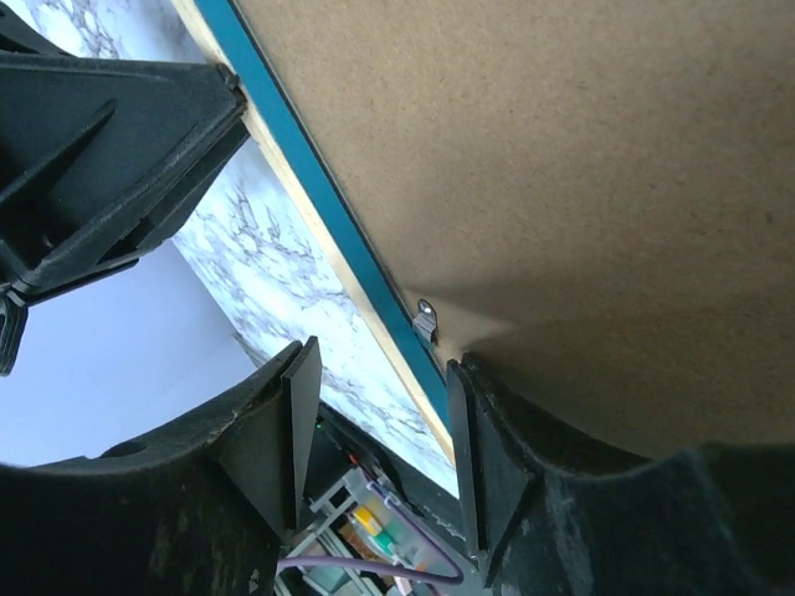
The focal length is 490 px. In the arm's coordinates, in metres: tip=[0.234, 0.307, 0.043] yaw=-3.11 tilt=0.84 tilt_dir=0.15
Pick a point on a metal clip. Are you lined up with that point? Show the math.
Metal clip: pixel (425, 319)
Going straight down, the gripper lands at: (422, 333)
Offset right in the picture ≈ 0.000 m
Offset up in the picture ≈ 0.007 m
Picture right, in the arm's axes = (cos(yaw), sin(yaw)) = (cos(-3.11), sin(-3.11)) = (-1.000, -0.032)
Picture up, in the arm's axes = (-sin(yaw), cos(yaw)) = (0.032, -1.000)
Move = offset right × picture right + offset up × picture up = 0.000 × (-1.000, -0.032) + 0.007 × (0.032, -1.000) = (0.000, -0.007) m
Target = tip + move = (0.234, 0.307) + (0.000, -0.007) = (0.234, 0.300) m
Length of the move = √(0.000² + (-0.007)²) = 0.007 m
Lined up (within 0.02 m)? 0.007 < 0.02, so yes
